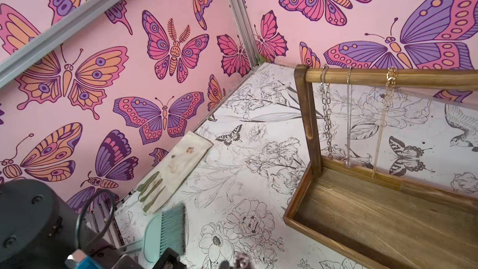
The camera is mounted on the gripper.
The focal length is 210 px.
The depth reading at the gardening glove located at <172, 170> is 63.4 cm.
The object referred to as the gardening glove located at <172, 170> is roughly 25.7 cm long.
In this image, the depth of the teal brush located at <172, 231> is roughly 50.9 cm.
